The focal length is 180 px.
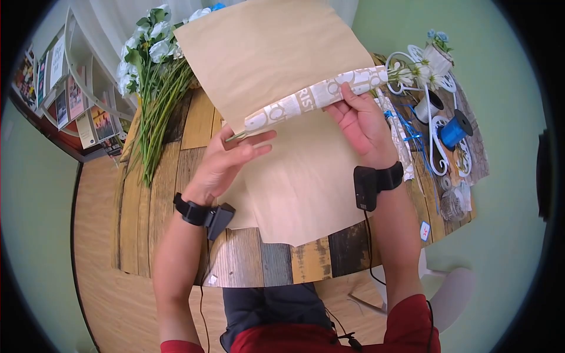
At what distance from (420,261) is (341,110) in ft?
2.570

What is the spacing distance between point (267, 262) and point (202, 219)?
152 mm

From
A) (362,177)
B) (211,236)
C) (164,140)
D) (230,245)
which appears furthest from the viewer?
(164,140)

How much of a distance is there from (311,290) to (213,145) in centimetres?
46.1

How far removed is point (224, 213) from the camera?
0.289m

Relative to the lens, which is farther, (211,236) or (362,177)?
(211,236)

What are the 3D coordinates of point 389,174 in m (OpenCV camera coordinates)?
(0.168, -0.001, 0.228)

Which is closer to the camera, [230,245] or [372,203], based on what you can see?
[372,203]

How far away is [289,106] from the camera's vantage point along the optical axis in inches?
9.41

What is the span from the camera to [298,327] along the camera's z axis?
37.3cm

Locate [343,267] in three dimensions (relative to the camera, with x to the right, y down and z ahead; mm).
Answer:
(141, 190, 317)

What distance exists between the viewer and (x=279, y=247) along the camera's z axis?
338mm

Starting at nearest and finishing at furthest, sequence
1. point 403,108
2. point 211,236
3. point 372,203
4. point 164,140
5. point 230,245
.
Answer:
1. point 372,203
2. point 211,236
3. point 230,245
4. point 164,140
5. point 403,108

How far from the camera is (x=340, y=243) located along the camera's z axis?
0.336m

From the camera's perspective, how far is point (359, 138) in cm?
25.1

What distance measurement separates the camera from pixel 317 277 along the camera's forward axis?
0.311 meters

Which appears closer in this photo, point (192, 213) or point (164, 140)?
point (192, 213)

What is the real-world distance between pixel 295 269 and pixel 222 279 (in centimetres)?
14.9

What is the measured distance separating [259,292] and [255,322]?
4.26 inches

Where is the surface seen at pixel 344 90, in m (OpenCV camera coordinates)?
(0.107, -0.130, 0.241)

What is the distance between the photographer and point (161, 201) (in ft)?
1.211

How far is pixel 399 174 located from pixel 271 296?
47.3cm

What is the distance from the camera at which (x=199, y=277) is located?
0.299m
